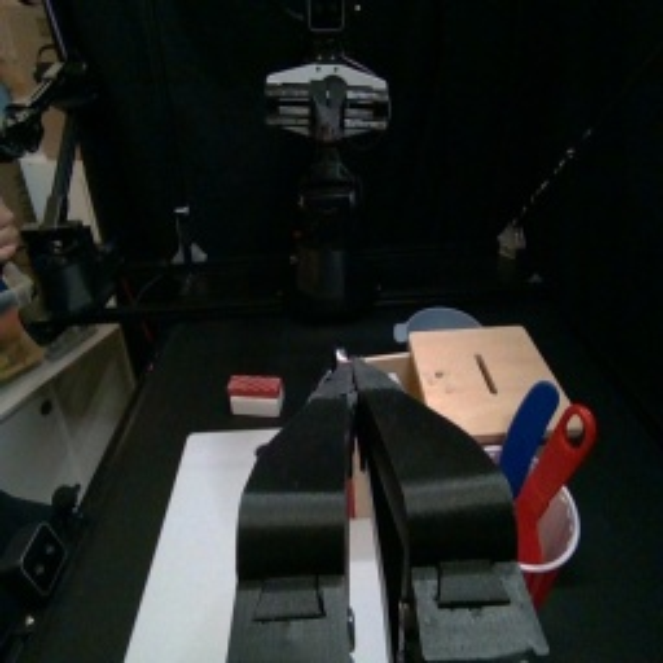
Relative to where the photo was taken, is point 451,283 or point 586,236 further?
point 451,283

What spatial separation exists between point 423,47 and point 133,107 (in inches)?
24.36

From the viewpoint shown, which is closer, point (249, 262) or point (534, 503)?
point (534, 503)

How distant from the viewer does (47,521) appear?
0.453 meters

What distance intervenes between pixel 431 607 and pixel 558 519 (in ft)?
1.229

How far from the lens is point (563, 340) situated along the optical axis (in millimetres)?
719

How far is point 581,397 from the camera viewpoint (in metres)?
0.614

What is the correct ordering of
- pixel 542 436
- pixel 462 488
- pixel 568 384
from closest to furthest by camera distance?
pixel 462 488 < pixel 542 436 < pixel 568 384

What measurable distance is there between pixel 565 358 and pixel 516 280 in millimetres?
228

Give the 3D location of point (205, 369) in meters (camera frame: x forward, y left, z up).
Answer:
(0.682, 0.216, -0.046)

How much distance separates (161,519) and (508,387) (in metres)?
0.418

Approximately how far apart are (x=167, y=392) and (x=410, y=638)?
2.075 feet

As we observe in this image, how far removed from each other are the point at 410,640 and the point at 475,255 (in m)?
0.975

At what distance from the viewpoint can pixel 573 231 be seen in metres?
0.782

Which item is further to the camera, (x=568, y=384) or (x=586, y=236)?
(x=586, y=236)

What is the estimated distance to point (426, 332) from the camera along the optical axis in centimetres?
53.1

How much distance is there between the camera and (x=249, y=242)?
97.5cm

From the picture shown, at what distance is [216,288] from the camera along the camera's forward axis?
86.6cm

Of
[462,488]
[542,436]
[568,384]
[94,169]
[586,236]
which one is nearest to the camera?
[462,488]

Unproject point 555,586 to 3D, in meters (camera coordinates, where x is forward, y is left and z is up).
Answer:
(0.410, -0.226, -0.195)

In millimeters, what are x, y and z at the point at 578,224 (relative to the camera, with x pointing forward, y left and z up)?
(766, -467, 155)

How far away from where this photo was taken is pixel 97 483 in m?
0.518

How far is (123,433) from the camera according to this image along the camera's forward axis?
57.8 cm
